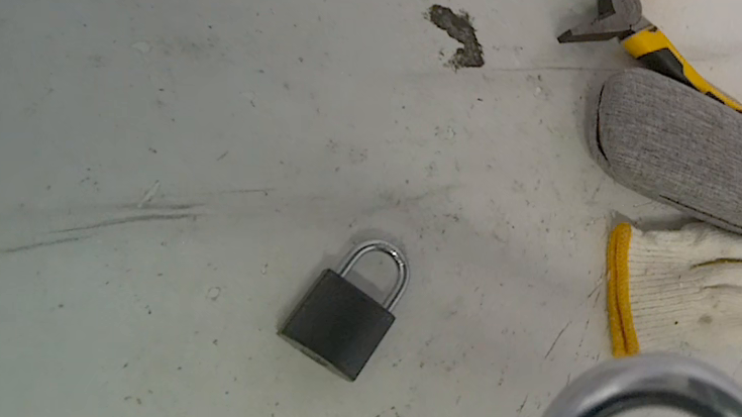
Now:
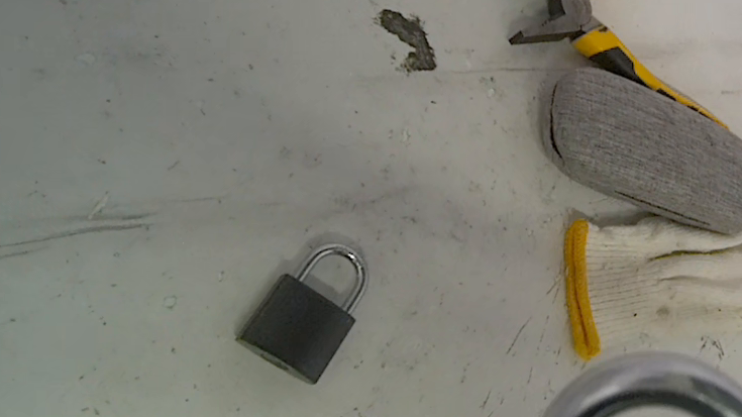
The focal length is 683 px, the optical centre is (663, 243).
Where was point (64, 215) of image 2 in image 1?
[114, 203]
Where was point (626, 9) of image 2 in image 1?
[676, 9]
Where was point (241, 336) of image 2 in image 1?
[282, 330]
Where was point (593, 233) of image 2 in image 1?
[636, 238]
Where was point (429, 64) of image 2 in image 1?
[477, 60]
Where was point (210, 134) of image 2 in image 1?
[259, 126]
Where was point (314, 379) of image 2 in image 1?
[353, 376]
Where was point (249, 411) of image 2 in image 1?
[288, 406]
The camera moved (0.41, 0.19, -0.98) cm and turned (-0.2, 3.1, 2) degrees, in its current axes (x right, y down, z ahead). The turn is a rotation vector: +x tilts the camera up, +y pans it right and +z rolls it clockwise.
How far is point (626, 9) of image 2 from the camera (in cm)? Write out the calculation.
In image 1: (676, 9)
Lens distortion: small, but non-square pixels can throw off triangulation
Estimated depth ~ 42.6 cm
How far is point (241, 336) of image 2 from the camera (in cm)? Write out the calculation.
In image 1: (282, 330)
Lens distortion: small
Corrected for the turn = (282, 330) rotated by (0.2, -3.1, -2) degrees = (236, 345)
Shift in y = 345 - 336 = 9 px, too small to triangulate
Estimated depth ~ 25.2 cm
